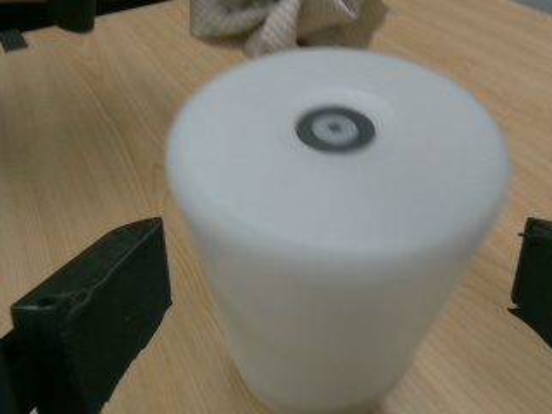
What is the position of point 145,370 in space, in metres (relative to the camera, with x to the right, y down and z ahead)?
(-0.058, 0.074, 0.174)

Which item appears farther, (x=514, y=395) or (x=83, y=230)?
(x=83, y=230)

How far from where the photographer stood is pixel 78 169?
0.270 metres

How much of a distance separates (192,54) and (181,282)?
0.256m

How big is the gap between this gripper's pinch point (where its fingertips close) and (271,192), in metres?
0.035

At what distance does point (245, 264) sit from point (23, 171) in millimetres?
253

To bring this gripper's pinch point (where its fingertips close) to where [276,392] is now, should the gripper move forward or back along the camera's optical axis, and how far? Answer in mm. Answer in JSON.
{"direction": "forward", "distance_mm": 27}

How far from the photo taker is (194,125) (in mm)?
100

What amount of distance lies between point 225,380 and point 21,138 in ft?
0.812

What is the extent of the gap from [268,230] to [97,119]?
278mm

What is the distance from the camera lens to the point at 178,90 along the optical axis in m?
0.331

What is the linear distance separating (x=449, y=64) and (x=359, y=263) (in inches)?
13.26

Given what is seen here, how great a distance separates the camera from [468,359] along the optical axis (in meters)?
0.165

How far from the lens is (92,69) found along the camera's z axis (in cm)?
36.1

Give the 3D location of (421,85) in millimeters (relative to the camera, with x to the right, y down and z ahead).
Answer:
(43, -36, 106)

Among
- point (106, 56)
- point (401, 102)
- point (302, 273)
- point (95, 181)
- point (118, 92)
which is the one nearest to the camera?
point (302, 273)

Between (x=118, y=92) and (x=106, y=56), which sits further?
(x=106, y=56)

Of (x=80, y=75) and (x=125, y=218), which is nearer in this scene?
(x=125, y=218)

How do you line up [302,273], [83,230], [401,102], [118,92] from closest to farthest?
[302,273], [401,102], [83,230], [118,92]

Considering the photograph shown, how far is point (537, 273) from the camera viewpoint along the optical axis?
78 mm

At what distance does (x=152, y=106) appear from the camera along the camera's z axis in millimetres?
317

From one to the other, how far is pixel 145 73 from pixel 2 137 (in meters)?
0.124

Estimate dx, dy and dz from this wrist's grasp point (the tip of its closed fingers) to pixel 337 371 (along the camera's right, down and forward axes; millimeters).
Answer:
(0, 44, 3)

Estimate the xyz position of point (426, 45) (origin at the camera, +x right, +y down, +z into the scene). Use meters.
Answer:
(0.154, -0.164, 0.368)

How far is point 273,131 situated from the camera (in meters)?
0.096

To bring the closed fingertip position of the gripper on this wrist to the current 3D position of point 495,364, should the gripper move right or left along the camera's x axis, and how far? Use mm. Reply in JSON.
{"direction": "right", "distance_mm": 82}

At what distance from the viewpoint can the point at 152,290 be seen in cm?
8.2
